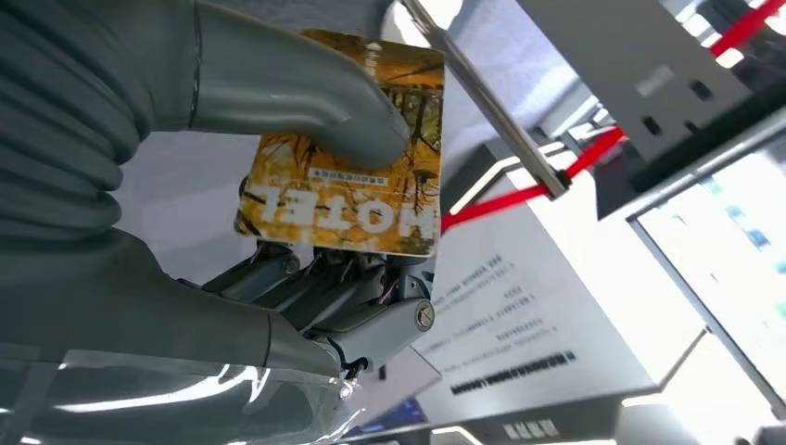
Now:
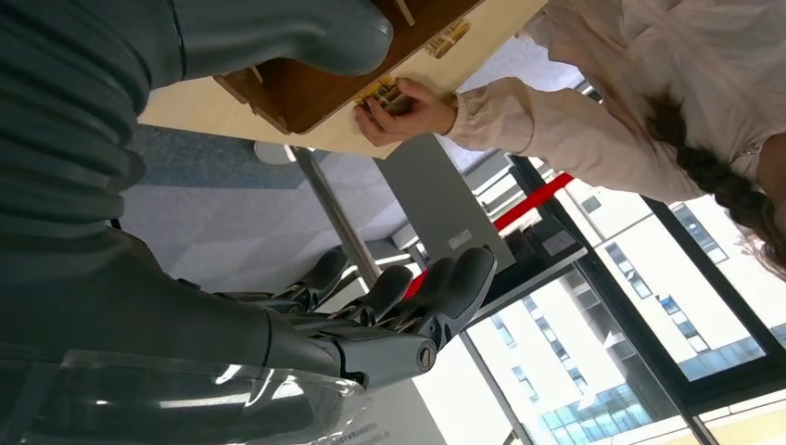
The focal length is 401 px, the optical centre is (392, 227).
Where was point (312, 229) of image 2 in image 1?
[453, 127]
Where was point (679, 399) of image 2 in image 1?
out of view
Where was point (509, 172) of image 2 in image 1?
[696, 12]
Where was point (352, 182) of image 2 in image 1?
[491, 64]
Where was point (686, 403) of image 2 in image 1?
out of view
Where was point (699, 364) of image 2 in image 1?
out of view
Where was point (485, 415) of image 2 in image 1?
[668, 311]
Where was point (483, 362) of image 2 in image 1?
[663, 253]
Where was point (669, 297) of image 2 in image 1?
out of view
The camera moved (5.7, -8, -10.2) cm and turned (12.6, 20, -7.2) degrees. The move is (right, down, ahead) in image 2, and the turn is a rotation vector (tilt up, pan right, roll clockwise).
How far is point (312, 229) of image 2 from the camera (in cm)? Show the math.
Match in image 1: (453, 127)
Lens distortion: small
With the camera's turn undone = (453, 127) rotated by (-12.6, -20, 7.2) degrees = (318, 217)
Shift in y = 217 - 229 = -12 px
Pixels from centre = 217 - 227 = -10 px
Depth = (focal length * move down - pixels from centre * move ahead) / shift = (401 * (-8) - (-10) * (-10.2)) / (-12) = (-3208 - 102) / (-12) = -3310 / (-12) = 275.8 cm
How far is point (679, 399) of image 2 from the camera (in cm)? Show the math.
Match in image 1: out of view, so can't triangulate
Estimated depth: about 287.3 cm
